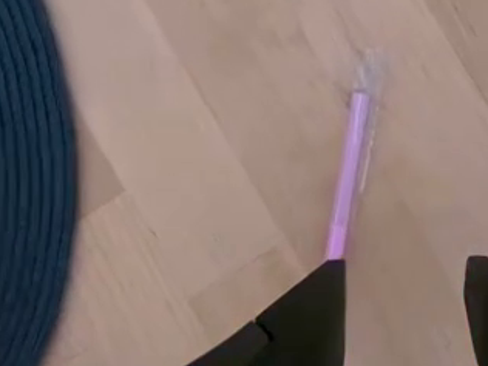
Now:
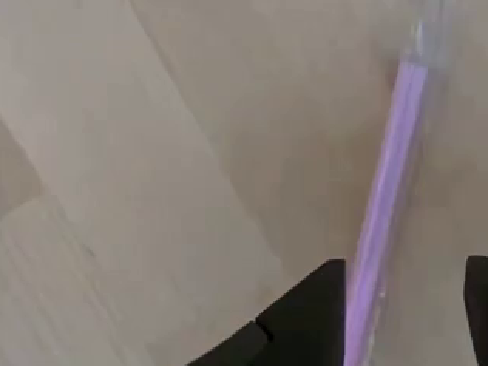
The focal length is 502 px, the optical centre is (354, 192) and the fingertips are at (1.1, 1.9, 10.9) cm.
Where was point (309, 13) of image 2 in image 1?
[296, 67]
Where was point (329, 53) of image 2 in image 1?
[309, 92]
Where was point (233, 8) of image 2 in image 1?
[249, 67]
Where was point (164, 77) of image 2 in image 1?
[206, 114]
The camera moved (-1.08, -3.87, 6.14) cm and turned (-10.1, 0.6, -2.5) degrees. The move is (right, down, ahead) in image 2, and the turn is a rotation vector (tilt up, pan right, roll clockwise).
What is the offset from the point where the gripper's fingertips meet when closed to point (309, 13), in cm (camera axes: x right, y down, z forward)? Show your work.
In image 1: (296, 67)
Lens distortion: small
Without the rotation = (296, 67) rotated by (10.1, -0.6, 2.5) degrees = (295, -35)
Shift in y = -35 − 13 = -48 px
Pixels from centre = -35 − 192 = -227 px
Depth = (focal length × move down − pixels from centre × move ahead) / shift = (502 × (-3.87) − (-227) × 6.14) / (-48) = (-1942.74 − (-1393.78)) / (-48) = -548.96 / (-48) = 11.4 cm
Right of the camera = (x − centre x) × depth / focal length = (309 − 354) × 11.4 / 502 = -1.0 cm
Down from the camera = (y − centre y) × depth / focal length = (13 − 192) × 11.4 / 502 = -4.1 cm
From the fingertips = (right, down, depth) − fingertips = (-1.0, -4.1, 11.4) − (1.1, 1.9, 10.9) = (-2.1, -6.0, 0.5) cm
If I closed now, would that point be between the fingertips? no
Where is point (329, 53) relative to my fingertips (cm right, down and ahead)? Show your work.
In image 1: (309, 92)
Lens distortion: small
Without the rotation = (309, 92) rotated by (10.1, -0.6, 2.5) degrees = (308, -7)
Shift in y = -7 − 53 = -60 px
Pixels from centre = -7 − 192 = -199 px
Depth = (focal length × move down − pixels from centre × move ahead) / shift = (502 × (-3.87) − (-199) × 6.14) / (-60) = (-1942.74 − (-1221.86)) / (-60) = -720.88 / (-60) = 12.0 cm
Right of the camera = (x − centre x) × depth / focal length = (329 − 354) × 12.0 / 502 = -0.6 cm
Down from the camera = (y − centre y) × depth / focal length = (53 − 192) × 12.0 / 502 = -3.3 cm
From the fingertips = (right, down, depth) − fingertips = (-0.6, -3.3, 12.0) − (1.1, 1.9, 10.9) = (-1.7, -5.2, 1.1) cm
If I closed now, would that point be between the fingertips? no
